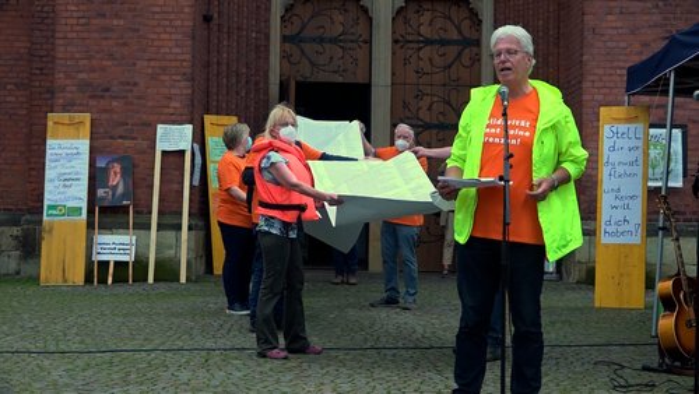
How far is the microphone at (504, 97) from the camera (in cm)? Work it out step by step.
Edges: (503, 85), (503, 109)
Real size across the view ≈ 11.0 cm
Size in pixels = 109 - 85 = 24 px
Focal length ≈ 1030 px
Depth = focal length × real size / size in pixels = 1030 × 11.0 / 24 = 472.1 cm
